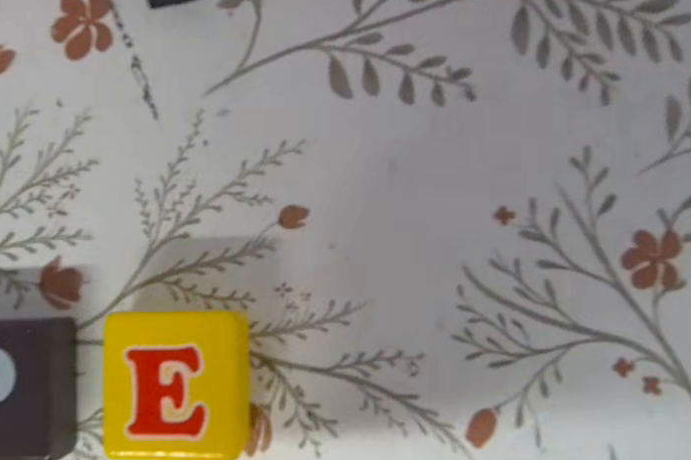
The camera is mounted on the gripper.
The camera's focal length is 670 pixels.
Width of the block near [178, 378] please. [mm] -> 31
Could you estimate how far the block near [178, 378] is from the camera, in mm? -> 139
